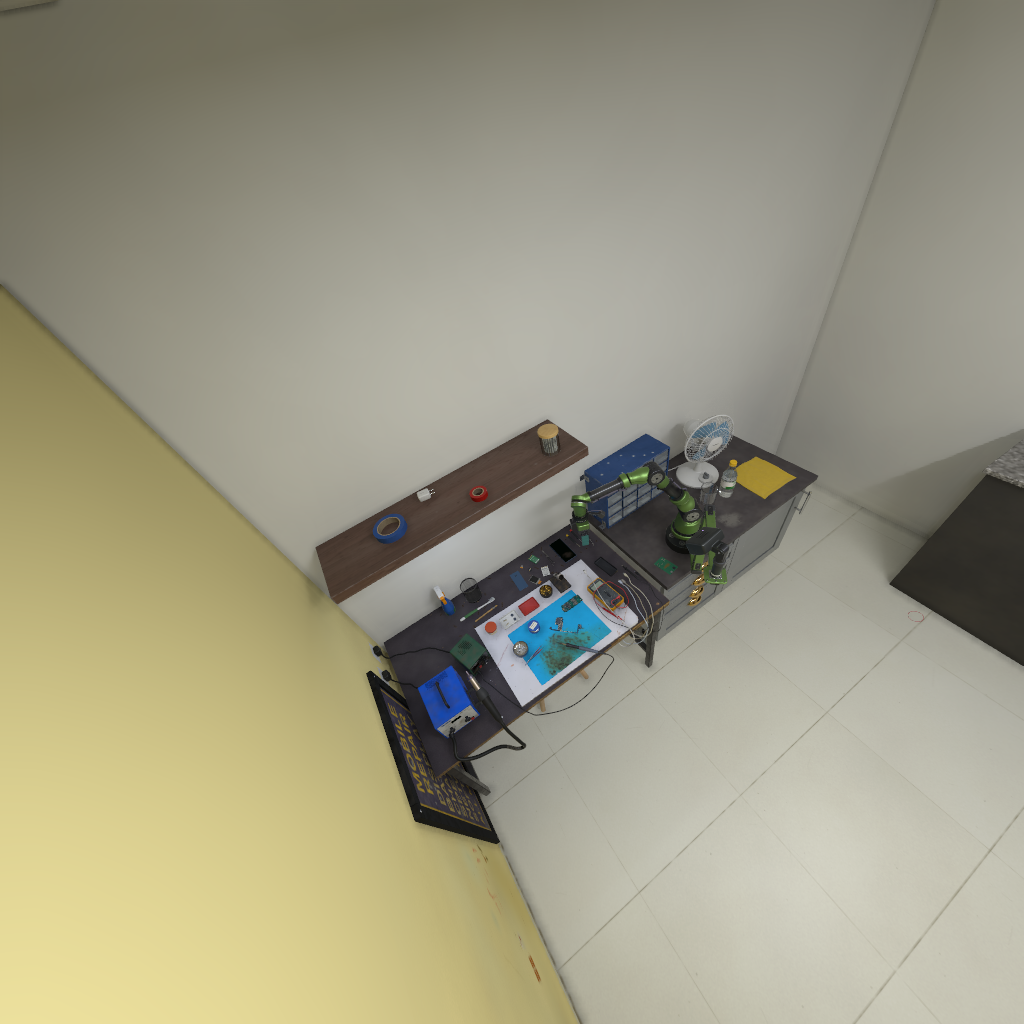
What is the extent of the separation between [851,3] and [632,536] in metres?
1.98

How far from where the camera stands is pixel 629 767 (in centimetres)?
195.2

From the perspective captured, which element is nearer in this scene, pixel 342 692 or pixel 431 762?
pixel 342 692

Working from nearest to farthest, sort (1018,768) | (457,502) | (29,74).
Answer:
(29,74) → (457,502) → (1018,768)

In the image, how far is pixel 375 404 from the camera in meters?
1.21

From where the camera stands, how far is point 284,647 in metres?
0.96

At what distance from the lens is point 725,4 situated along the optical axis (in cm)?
109.9

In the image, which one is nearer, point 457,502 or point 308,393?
point 308,393

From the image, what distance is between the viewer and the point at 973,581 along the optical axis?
1905mm

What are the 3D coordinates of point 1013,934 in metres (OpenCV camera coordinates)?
(1.777, 1.497, 1.395)

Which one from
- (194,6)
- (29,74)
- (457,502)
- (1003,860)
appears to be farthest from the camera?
(1003,860)

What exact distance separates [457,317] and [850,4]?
1675 millimetres

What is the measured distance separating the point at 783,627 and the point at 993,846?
3.332 ft

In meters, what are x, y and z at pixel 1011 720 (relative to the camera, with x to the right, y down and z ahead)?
(2.256, 0.941, 1.777)

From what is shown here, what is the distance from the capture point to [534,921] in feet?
5.45

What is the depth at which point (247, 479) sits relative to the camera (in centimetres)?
113.7

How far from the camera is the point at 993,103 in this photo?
4.820ft

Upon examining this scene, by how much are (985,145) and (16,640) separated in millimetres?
3042

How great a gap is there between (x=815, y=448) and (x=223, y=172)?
3.32 m

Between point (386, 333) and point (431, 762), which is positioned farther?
point (431, 762)

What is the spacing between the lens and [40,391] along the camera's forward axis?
2.174ft

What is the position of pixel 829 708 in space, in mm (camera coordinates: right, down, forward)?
(1570, 971, 1946)

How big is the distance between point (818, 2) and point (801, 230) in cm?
72.0
